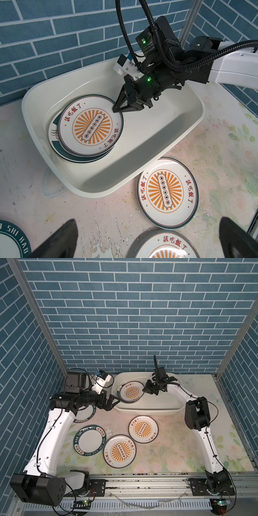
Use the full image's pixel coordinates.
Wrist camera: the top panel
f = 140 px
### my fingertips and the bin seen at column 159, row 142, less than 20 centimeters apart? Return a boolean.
false

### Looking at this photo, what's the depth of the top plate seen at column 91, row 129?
41.2 centimeters

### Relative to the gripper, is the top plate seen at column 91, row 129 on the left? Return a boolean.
true

